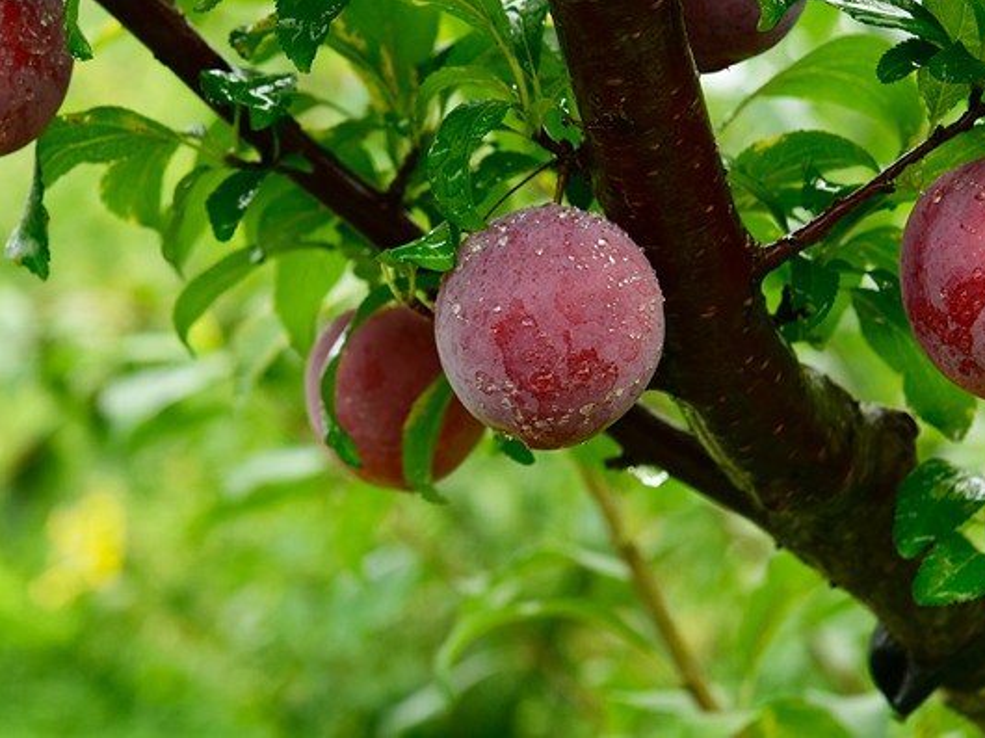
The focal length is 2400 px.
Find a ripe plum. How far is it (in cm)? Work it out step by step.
Pixel: (551, 324)
Opposite edges: (536, 447), (564, 205)
Apparent size = √((564 − 536)² + (447 − 205)²) = 244 px
Real size ≈ 5.1 cm
Depth = focal length × real size / apparent size = 2400 × 5.1 / 244 = 50.2 cm
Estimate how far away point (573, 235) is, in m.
0.510
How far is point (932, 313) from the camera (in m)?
0.531
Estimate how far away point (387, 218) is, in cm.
61.4
